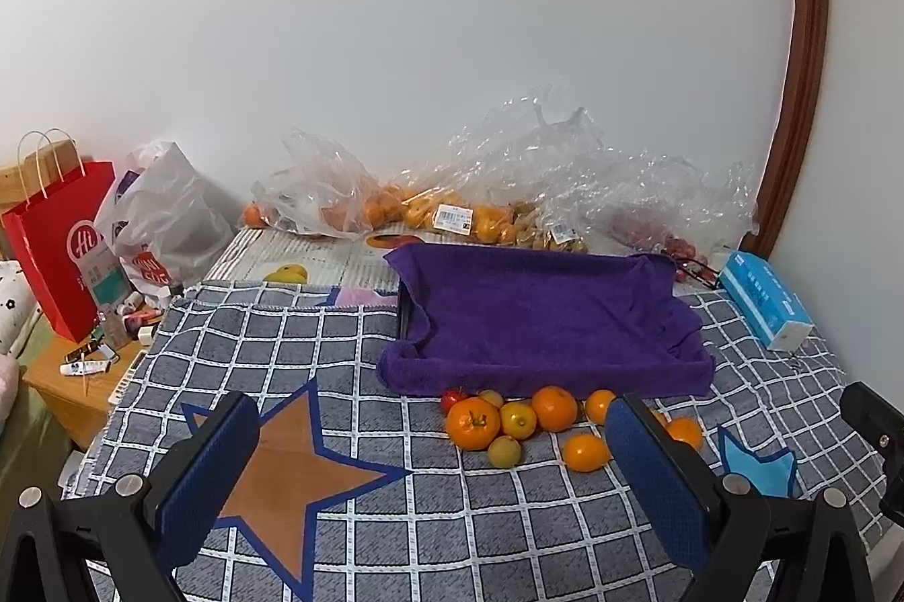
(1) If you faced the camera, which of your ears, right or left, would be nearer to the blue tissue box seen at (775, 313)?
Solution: left
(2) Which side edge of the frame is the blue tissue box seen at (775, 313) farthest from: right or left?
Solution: left
